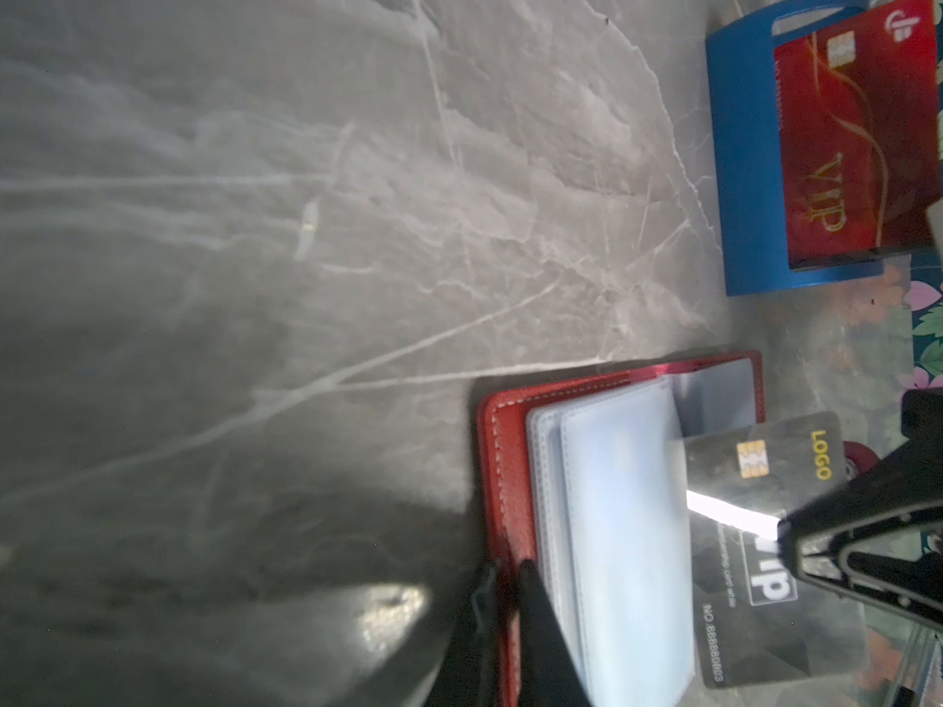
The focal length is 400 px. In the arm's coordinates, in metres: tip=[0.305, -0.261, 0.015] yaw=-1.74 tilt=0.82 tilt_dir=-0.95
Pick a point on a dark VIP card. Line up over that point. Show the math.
Dark VIP card: pixel (761, 551)
Going straight down, the gripper lands at: (514, 577)
Offset right in the image ≈ 0.087 m
Offset up in the image ≈ -0.008 m, ignoring height (the point only appears above the landing spot because of the viewpoint)
Image right, in the arm's axes = (cos(yaw), sin(yaw)) = (cos(-1.74), sin(-1.74)) = (-0.168, -0.986)
Image up, in the arm's axes = (-sin(yaw), cos(yaw)) = (0.986, -0.168)
Move = offset right × image right + offset up × image up = 0.087 × (-0.168, -0.986) + (-0.008) × (0.986, -0.168) = (-0.023, -0.084) m
Goal = tip + move = (0.305, -0.261) + (-0.023, -0.084) = (0.282, -0.345) m
Distance to move = √((-0.023)² + (-0.084)²) = 0.087 m
Lined up already (within 0.02 m)? 0.087 ≥ 0.02, so no
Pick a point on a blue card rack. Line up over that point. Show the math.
Blue card rack: pixel (743, 183)
Going straight down, the gripper lands at: (514, 577)
Offset right in the image ≈ 0.116 m
Offset up in the image ≈ 0.123 m
Image right, in the arm's axes = (cos(yaw), sin(yaw)) = (cos(-1.74), sin(-1.74)) = (-0.168, -0.986)
Image up, in the arm's axes = (-sin(yaw), cos(yaw)) = (0.986, -0.168)
Move = offset right × image right + offset up × image up = 0.116 × (-0.168, -0.986) + 0.123 × (0.986, -0.168) = (0.102, -0.135) m
Goal = tip + move = (0.305, -0.261) + (0.102, -0.135) = (0.407, -0.396) m
Distance to move = √(0.102² + (-0.135)²) = 0.169 m
Lined up already (within 0.02 m)? 0.169 ≥ 0.02, so no
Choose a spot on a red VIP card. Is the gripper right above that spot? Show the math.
Red VIP card: pixel (858, 134)
Going straight down, the gripper lands at: (514, 577)
Offset right in the image ≈ 0.138 m
Offset up in the image ≈ 0.135 m
Image right, in the arm's axes = (cos(yaw), sin(yaw)) = (cos(-1.74), sin(-1.74)) = (-0.168, -0.986)
Image up, in the arm's axes = (-sin(yaw), cos(yaw)) = (0.986, -0.168)
Move = offset right × image right + offset up × image up = 0.138 × (-0.168, -0.986) + 0.135 × (0.986, -0.168) = (0.110, -0.159) m
Goal = tip + move = (0.305, -0.261) + (0.110, -0.159) = (0.415, -0.420) m
Distance to move = √(0.110² + (-0.159)²) = 0.193 m
Lined up (within 0.02 m)? 0.193 ≥ 0.02, so no
